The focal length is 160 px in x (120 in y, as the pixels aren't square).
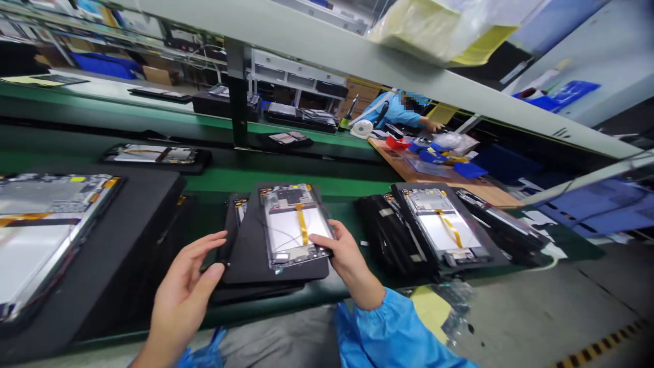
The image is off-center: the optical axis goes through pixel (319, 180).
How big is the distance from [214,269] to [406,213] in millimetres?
372

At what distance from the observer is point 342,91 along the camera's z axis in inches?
101.67

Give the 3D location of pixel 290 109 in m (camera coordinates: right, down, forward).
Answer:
(-0.188, -0.614, 1.041)

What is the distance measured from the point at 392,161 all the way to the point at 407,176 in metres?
0.183

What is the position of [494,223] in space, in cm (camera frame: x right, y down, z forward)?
(43.5, 14.0, 39.3)

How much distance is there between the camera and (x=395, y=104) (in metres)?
1.290

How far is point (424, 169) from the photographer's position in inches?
34.29

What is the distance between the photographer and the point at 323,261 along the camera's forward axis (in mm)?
269

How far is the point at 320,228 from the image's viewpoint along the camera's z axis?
0.996ft

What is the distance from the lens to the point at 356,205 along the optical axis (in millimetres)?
537

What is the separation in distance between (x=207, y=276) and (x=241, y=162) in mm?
538

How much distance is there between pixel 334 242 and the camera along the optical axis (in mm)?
272

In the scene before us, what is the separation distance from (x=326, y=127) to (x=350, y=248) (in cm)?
99.9

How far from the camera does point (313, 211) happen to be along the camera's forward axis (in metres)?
0.327

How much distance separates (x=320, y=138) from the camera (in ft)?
3.070

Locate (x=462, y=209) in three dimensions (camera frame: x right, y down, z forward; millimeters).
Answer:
(343, 93, 380)

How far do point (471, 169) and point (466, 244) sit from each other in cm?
96.3
